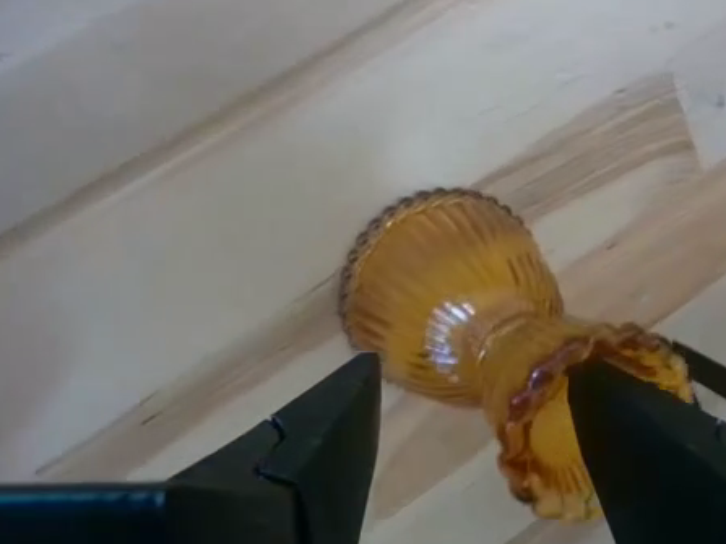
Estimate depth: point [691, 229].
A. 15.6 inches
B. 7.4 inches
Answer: B. 7.4 inches
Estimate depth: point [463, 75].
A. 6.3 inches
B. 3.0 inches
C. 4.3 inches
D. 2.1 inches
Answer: A. 6.3 inches
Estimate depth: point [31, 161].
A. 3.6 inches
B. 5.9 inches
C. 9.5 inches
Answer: B. 5.9 inches
